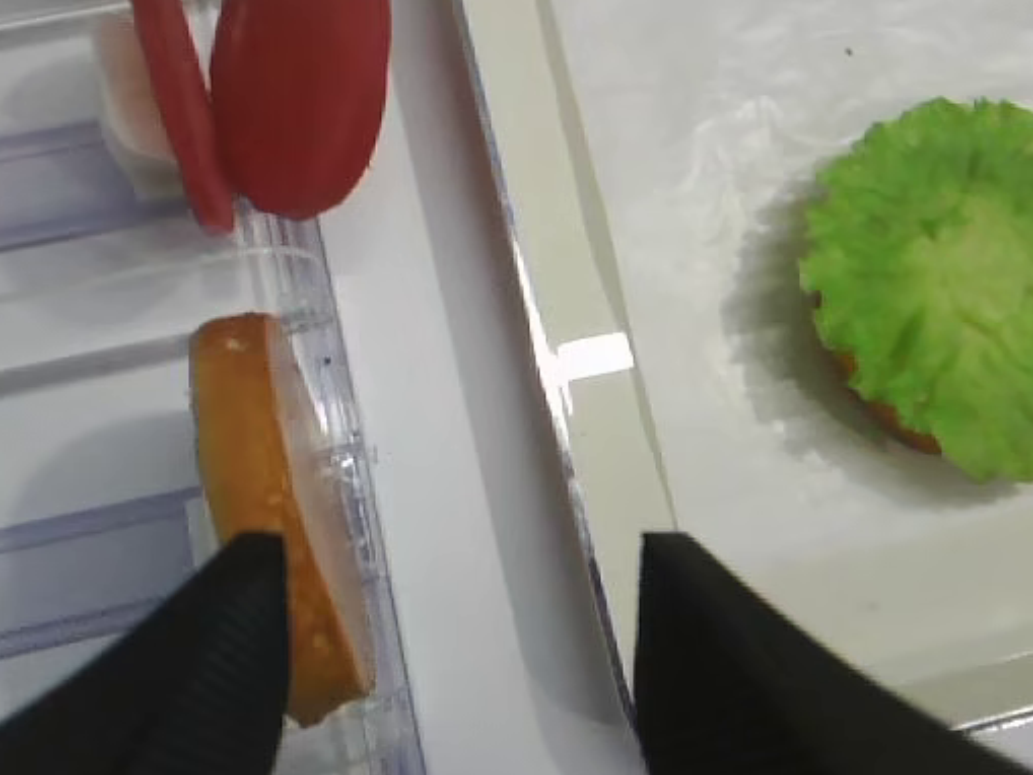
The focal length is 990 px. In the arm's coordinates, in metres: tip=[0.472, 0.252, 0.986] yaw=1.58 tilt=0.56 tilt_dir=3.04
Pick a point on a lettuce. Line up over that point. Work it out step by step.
Lettuce: pixel (956, 258)
Where the gripper would land: (422, 575)
Error right in the picture ~ 0.159 m
Error up in the picture ~ 0.092 m
Picture right, in the arm's axes = (cos(yaw), sin(yaw)) = (cos(1.58), sin(1.58)) = (-0.009, 1.000)
Picture up, in the arm's axes = (-sin(yaw), cos(yaw)) = (-1.000, -0.009)
Move = error right * picture right + error up * picture up = 0.159 * (-0.009, 1.000) + 0.092 * (-1.000, -0.009) = (-0.093, 0.158) m
Target = tip + move = (0.472, 0.252) + (-0.093, 0.158) = (0.379, 0.410) m
Length of the move = sqrt((-0.093)**2 + 0.158**2) = 0.183 m
Lined up before the move (within 0.02 m)? 0.183 >= 0.02, so no
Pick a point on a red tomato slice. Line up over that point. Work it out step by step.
Red tomato slice: pixel (303, 39)
Where the gripper would land: (422, 575)
Error right in the picture ~ -0.032 m
Error up in the picture ~ 0.137 m
Picture right, in the arm's axes = (cos(yaw), sin(yaw)) = (cos(1.58), sin(1.58)) = (-0.009, 1.000)
Picture up, in the arm's axes = (-sin(yaw), cos(yaw)) = (-1.000, -0.009)
Move = error right * picture right + error up * picture up = -0.032 * (-0.009, 1.000) + 0.137 * (-1.000, -0.009) = (-0.137, -0.033) m
Target = tip + move = (0.472, 0.252) + (-0.137, -0.033) = (0.335, 0.219) m
Length of the move = sqrt((-0.137)**2 + (-0.033)**2) = 0.141 m
Lined up before the move (within 0.02 m)? 0.141 >= 0.02, so no
